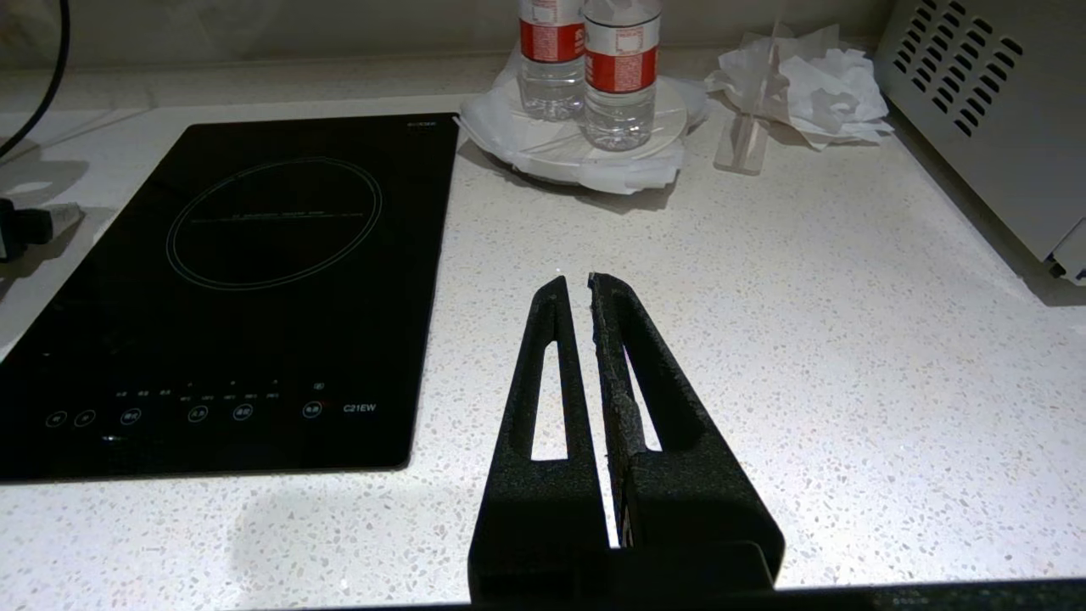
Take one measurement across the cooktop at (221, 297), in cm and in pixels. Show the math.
Physical size ≈ 31.4 cm
Opposite edges: (48, 304), (433, 290)
Apparent size = √((433 − 48)² + (304 − 290)²) = 385 px
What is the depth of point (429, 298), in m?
0.43
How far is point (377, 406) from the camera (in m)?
0.37
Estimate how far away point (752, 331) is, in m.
0.40
